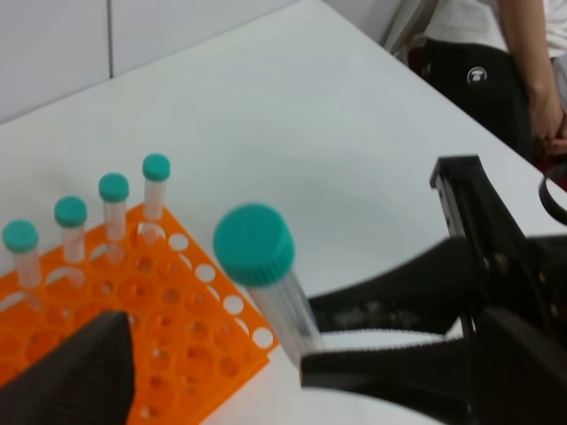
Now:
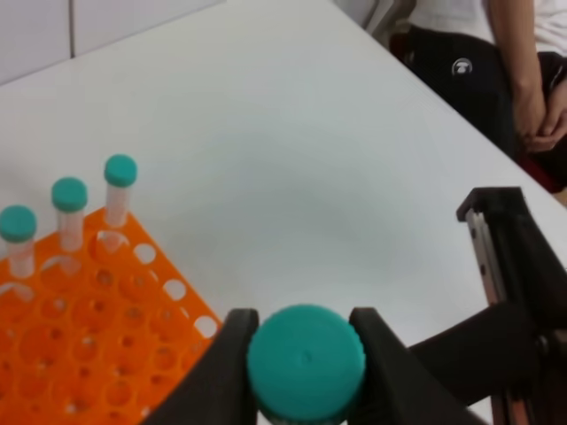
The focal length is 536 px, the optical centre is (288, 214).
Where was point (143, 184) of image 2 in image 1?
[176, 186]
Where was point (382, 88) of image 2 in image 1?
[395, 95]
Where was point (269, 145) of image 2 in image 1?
[290, 149]
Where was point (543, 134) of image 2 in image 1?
[562, 136]
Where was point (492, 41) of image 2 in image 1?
[505, 49]
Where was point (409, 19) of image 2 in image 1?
[425, 33]
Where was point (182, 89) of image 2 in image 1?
[209, 103]
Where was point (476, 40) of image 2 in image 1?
[489, 49]
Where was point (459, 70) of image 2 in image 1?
[474, 78]
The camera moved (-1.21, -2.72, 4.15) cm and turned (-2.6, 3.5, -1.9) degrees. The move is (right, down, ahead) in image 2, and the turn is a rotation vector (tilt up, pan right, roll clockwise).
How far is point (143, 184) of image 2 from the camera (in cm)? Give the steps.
In image 1: (176, 186)
Lens distortion: small
Corrected for the turn = (176, 186) rotated by (2.6, -3.5, 1.9) degrees = (142, 157)
Shift in y = 157 - 184 = -27 px
Pixels from centre = 157 - 214 = -57 px
Depth = (focal length × move down - pixels from centre × move ahead) / shift = (536 × (-2.72) - (-57) × 4.15) / (-27) = (-1457.92 - (-236.55)) / (-27) = -1221.37 / (-27) = 45.2 cm
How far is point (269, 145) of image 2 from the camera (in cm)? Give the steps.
In image 1: (290, 149)
Lens distortion: small
Corrected for the turn = (290, 149) rotated by (2.6, -3.5, 1.9) degrees = (260, 124)
Shift in y = 124 - 145 = -21 px
Pixels from centre = 124 - 214 = -90 px
Depth = (focal length × move down - pixels from centre × move ahead) / shift = (536 × (-2.72) - (-90) × 4.15) / (-21) = (-1457.92 - (-373.5)) / (-21) = -1084.42 / (-21) = 51.6 cm
